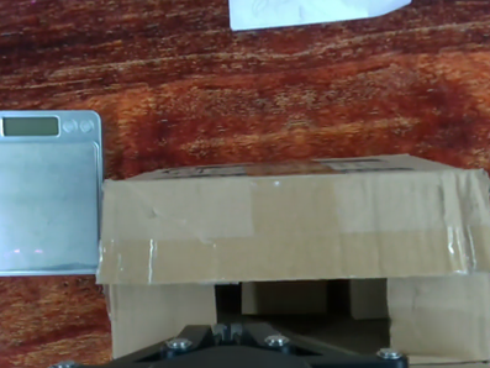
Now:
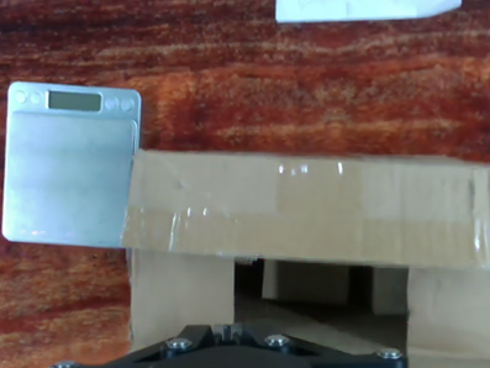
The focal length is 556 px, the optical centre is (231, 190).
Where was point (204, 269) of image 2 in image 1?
[184, 295]
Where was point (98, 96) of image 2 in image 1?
[55, 120]
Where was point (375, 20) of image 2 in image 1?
[328, 22]
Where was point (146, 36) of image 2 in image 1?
[99, 53]
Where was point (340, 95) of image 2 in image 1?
[300, 101]
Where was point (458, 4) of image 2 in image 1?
[408, 1]
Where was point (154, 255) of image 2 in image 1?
[133, 288]
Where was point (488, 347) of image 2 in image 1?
[467, 344]
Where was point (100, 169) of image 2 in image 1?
[64, 195]
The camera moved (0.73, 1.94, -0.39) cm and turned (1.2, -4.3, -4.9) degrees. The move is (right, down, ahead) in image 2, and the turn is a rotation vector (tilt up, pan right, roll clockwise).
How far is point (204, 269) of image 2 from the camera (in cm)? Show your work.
Match in image 1: (184, 295)
Lens distortion: small
With the camera's turn undone = (184, 295) rotated by (-1.2, 4.3, 4.9) degrees = (216, 304)
Shift in y = 304 − 269 = 35 px
Pixels from centre = 304 − 190 = 114 px
Depth = (focal length × move down − pixels from centre × move ahead) ÷ shift = (556 × 1.94 − 114 × (-0.39)) ÷ 35 = (1078.64 − (-44.46)) ÷ 35 = 1123.1 ÷ 35 = 32.1 cm
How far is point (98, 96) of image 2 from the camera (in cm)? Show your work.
Match in image 1: (55, 120)
Lens distortion: small
With the camera's turn undone = (55, 120) rotated by (-1.2, 4.3, 4.9) degrees = (106, 120)
Shift in y = 120 − 96 = 24 px
Pixels from centre = 120 − 190 = -70 px
Depth = (focal length × move down − pixels from centre × move ahead) ÷ shift = (556 × 1.94 − (-70) × (-0.39)) ÷ 24 = (1078.64 − 27.3) ÷ 24 = 1051.34 ÷ 24 = 43.8 cm
